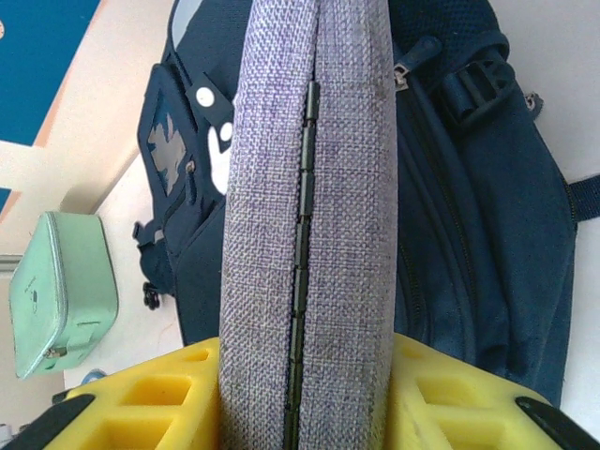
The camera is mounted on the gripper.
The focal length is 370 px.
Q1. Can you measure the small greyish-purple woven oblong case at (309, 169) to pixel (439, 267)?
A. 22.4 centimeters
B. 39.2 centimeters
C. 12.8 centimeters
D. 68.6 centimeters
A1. C

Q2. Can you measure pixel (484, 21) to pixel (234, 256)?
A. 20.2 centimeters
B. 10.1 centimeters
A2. A

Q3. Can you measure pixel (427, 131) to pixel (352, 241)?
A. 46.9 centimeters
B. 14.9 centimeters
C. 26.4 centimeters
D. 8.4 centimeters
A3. B

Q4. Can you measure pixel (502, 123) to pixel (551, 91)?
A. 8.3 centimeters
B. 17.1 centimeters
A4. A

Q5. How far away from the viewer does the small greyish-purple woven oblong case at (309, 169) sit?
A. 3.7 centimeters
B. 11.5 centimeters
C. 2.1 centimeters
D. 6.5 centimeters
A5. D

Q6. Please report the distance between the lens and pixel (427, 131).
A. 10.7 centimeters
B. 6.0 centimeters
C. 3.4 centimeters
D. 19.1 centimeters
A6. D

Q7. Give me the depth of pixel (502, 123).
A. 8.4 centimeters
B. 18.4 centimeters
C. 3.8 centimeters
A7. B

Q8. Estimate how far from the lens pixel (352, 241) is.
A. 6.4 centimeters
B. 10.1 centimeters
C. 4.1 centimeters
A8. A

